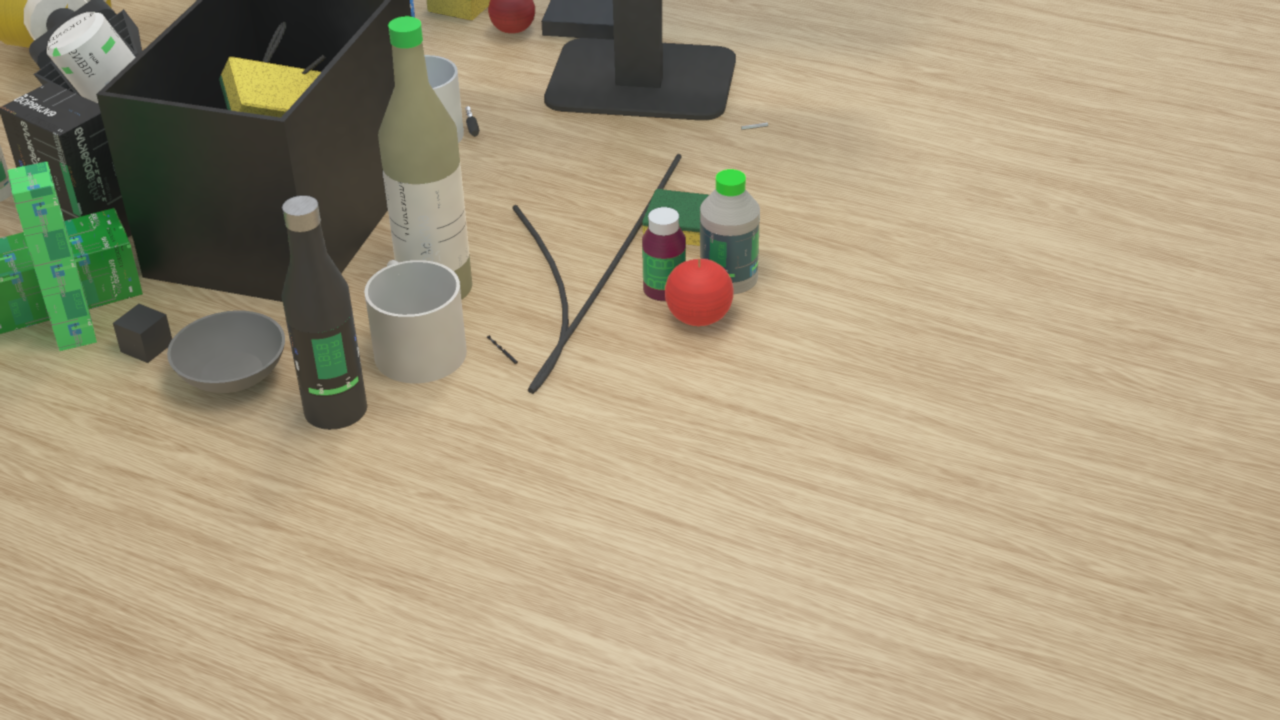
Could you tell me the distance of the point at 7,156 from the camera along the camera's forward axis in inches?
77.15

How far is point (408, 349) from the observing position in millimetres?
1598

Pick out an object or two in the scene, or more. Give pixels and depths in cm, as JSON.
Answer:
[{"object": "monitor", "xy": [641, 71], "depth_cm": 202.4}, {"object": "plug", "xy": [472, 123], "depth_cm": 197.3}]

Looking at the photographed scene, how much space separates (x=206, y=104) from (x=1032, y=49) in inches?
39.79

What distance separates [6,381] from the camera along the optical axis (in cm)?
163.8

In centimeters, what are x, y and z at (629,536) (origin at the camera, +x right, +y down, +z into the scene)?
(-0.9, 15.3, 145.7)

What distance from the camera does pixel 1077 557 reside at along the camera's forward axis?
4.684ft

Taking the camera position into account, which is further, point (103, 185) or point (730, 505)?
point (103, 185)

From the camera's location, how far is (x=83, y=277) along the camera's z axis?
66.97 inches

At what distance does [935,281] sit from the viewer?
1737 mm

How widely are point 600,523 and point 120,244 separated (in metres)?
0.600

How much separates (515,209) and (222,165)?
34.0 cm

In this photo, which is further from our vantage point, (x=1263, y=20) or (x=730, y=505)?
(x=1263, y=20)

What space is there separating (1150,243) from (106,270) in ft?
3.559

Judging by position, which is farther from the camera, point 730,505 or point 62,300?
point 62,300

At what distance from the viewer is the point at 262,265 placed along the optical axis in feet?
5.596

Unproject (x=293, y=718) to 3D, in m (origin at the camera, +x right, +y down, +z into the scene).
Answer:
(-0.269, 0.279, 1.309)

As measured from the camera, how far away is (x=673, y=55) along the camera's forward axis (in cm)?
209.7
